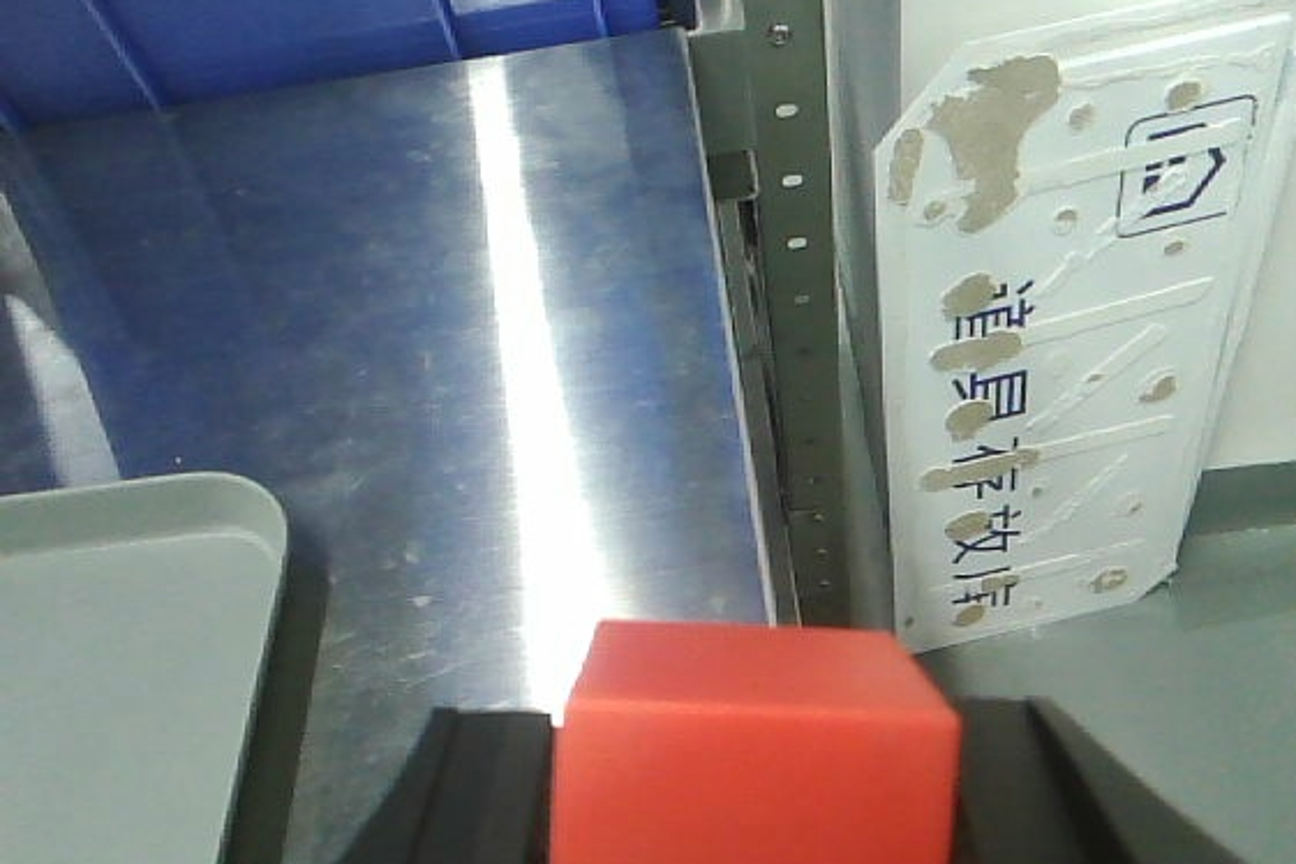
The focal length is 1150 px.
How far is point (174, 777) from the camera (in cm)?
29.0
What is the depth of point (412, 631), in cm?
31.6
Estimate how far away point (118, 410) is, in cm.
38.8
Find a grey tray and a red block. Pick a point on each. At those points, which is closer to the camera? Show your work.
Grey tray: pixel (135, 585), depth ≈ 33.1 cm
Red block: pixel (756, 777), depth ≈ 9.3 cm
Comparison: 9.3 < 33.1
Answer: red block
